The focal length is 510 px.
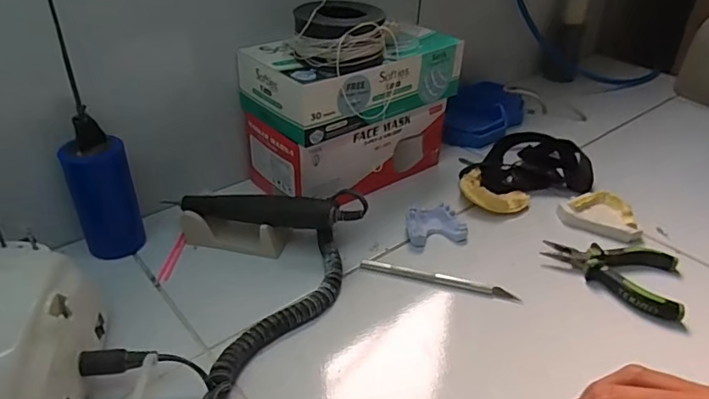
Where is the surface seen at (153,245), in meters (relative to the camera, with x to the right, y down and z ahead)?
(-0.188, 0.043, 0.478)

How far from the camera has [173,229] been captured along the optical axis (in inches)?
19.69

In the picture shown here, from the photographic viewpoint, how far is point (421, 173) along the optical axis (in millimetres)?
601

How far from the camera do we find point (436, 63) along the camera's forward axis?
1.684 ft

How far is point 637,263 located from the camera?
0.458 m

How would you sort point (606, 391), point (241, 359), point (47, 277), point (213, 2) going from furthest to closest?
point (213, 2) > point (241, 359) > point (47, 277) > point (606, 391)

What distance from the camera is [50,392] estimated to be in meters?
0.299

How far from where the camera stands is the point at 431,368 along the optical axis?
2.690 ft

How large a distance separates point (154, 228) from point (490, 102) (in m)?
0.437

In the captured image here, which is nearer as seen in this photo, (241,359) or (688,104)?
(241,359)

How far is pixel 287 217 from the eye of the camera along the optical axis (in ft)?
1.480

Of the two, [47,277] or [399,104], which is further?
[399,104]

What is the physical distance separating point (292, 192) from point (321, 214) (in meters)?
0.067

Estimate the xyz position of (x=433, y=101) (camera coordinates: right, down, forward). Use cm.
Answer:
(8.4, -10.3, 54.1)

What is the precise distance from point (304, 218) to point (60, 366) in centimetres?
21.1

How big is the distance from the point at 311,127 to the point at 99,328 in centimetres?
22.7

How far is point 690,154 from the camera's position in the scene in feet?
2.466

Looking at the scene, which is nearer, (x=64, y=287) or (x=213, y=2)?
(x=64, y=287)

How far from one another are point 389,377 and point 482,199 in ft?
1.387

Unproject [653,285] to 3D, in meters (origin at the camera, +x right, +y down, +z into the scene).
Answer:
(0.261, 0.075, 0.447)

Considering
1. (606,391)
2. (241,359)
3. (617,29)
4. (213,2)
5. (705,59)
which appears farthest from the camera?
(617,29)

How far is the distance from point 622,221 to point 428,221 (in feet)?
0.617

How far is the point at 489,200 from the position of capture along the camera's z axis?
0.520m
